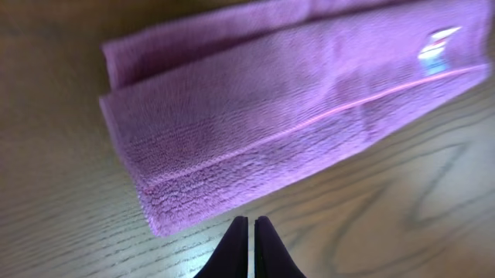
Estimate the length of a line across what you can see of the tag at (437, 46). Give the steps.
Physical size ≈ 3.6 cm
Endpoints: (429, 74), (443, 29)
Size in pixels = sqrt((443 - 429)^2 + (74 - 29)^2) = 47 px
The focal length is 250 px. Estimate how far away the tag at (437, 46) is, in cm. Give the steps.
Distance = focal length * physical size / size in pixels = 250 * 3.6 / 47 = 19.1 cm
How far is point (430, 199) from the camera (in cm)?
23.7
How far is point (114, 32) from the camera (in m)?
0.152
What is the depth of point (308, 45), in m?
0.163
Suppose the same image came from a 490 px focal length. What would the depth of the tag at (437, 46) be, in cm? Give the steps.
Distance = focal length * physical size / size in pixels = 490 * 3.6 / 47 = 37.5 cm
